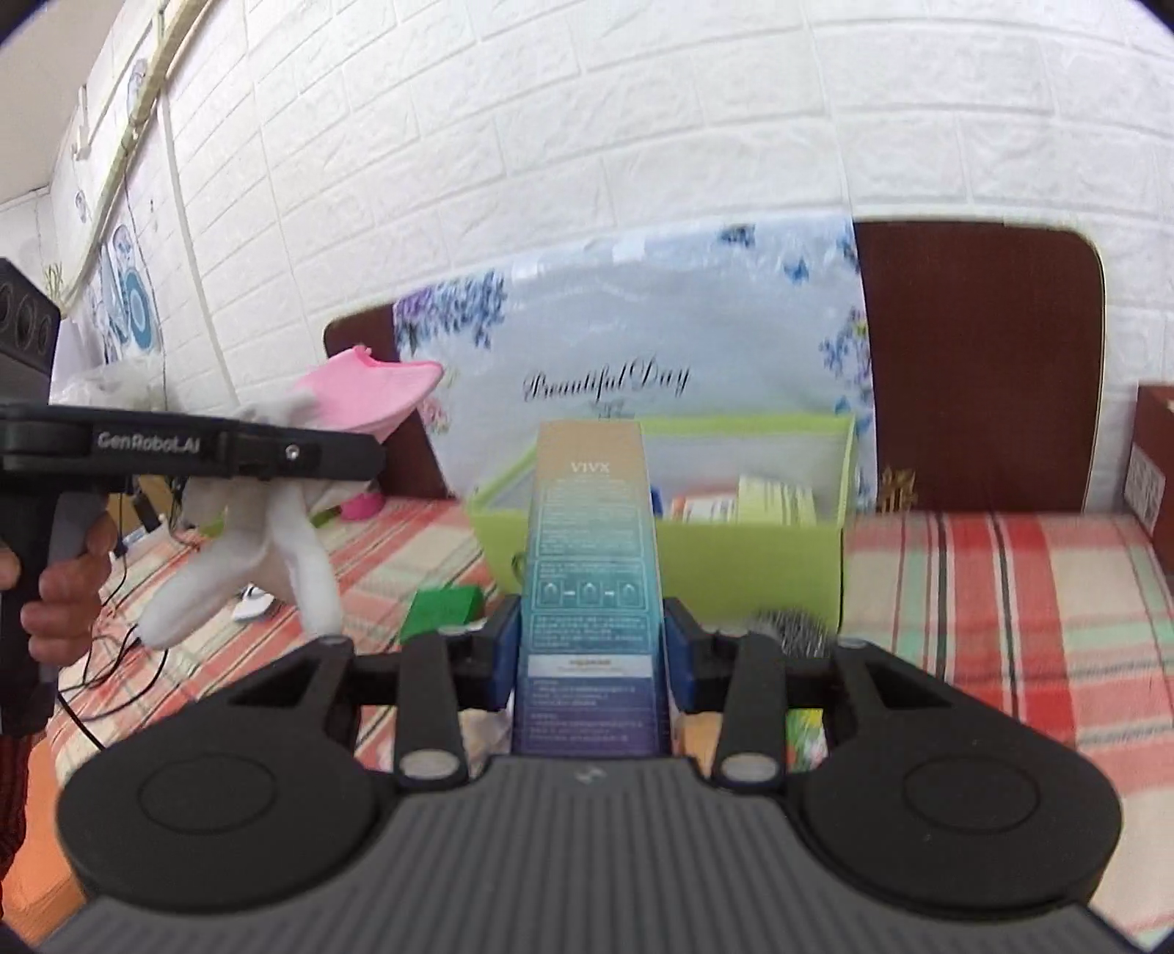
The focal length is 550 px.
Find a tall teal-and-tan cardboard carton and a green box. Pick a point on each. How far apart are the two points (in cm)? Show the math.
Tall teal-and-tan cardboard carton: at (591, 558), depth: about 14.2 cm
Green box: at (734, 566), depth: about 32.4 cm
Gap across the image: about 9.5 cm
Depth gap = 32.4 - 14.2 = 18.2 cm
Total distance = sqrt(gap across the image^2 + depth gap^2) = sqrt(9.5^2 + 18.2^2) = 20.5 cm
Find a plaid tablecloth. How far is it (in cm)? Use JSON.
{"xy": [991, 588], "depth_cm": 30.0}
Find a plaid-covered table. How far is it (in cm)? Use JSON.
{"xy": [1028, 588], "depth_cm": 28.4}
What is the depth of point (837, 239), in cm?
35.2
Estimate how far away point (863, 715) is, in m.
0.064
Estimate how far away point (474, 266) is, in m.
0.533
